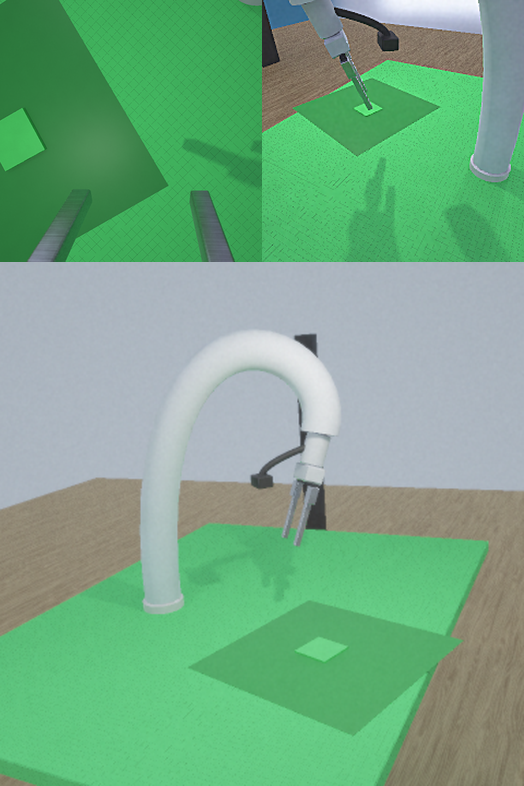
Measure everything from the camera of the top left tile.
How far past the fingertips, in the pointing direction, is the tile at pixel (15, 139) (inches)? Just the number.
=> 5.9
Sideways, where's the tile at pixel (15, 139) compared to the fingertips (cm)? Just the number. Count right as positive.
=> -20.0
